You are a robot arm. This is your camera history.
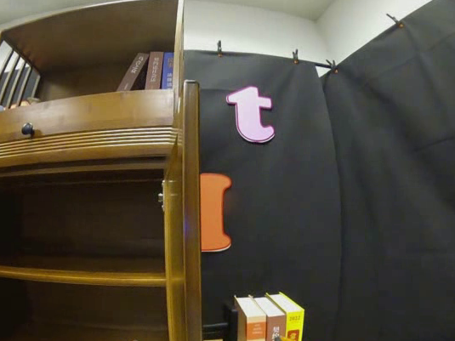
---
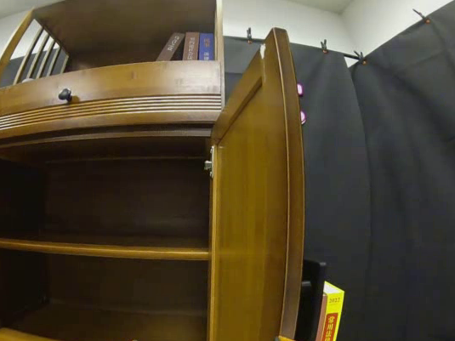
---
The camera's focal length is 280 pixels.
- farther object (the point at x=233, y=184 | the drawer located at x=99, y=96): The drawer located at x=99, y=96
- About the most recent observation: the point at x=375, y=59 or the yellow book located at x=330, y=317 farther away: The point at x=375, y=59
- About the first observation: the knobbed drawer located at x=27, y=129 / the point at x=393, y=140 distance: 113.3 centimeters
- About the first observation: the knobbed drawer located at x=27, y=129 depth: 42.9 centimeters
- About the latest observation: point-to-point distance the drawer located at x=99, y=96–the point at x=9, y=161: 38.8 centimeters
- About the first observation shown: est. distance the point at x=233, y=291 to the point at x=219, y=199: 41.3 centimeters
